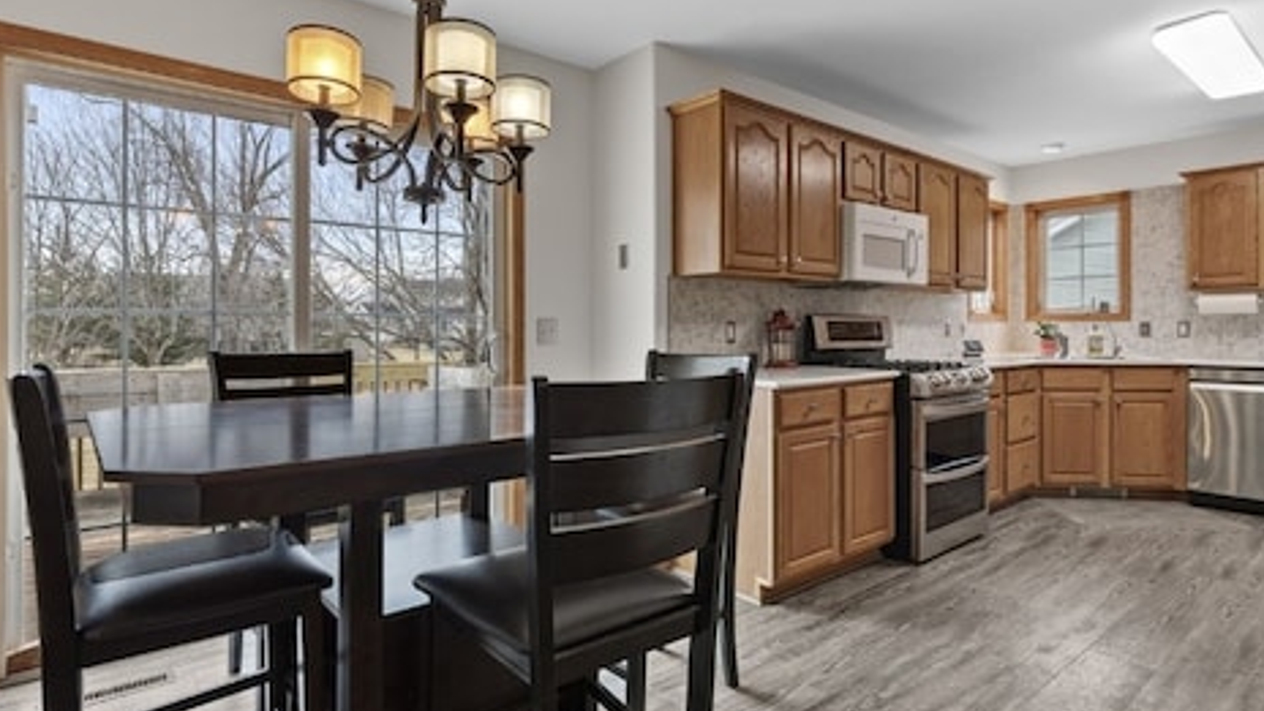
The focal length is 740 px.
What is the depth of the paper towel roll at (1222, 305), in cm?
477.9
